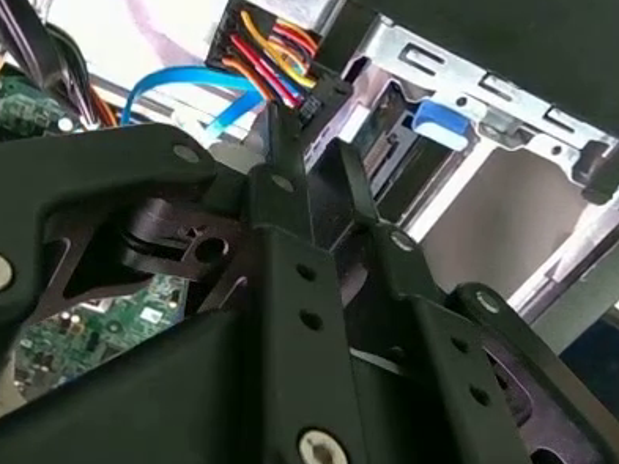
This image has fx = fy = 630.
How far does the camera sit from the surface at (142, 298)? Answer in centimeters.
That's 41.8 centimeters.
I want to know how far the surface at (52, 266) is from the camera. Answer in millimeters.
It's roughly 95 millimeters from the lens.
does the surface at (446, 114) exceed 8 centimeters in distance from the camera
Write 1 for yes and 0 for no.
1
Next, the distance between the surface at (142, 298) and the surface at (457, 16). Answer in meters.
I'd say 0.318 meters.
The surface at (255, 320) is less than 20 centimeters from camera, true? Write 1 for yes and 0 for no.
1
